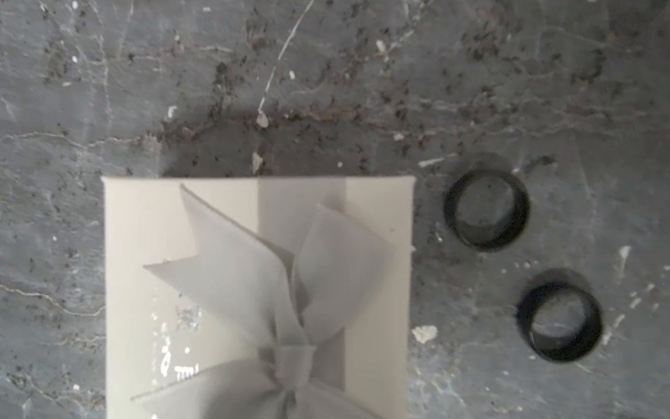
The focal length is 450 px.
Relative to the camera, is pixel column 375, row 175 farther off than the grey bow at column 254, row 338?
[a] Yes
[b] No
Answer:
a
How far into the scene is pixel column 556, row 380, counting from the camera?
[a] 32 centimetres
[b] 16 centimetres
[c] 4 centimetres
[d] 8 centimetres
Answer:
b
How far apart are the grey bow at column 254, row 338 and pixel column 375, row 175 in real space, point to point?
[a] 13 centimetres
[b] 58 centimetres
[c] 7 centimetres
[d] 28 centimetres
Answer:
c
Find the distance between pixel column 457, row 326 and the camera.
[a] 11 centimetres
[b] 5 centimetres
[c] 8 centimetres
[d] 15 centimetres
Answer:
d
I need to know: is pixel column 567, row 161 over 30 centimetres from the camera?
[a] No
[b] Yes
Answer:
a
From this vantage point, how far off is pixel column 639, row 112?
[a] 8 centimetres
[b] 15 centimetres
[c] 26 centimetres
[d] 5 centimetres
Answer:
b
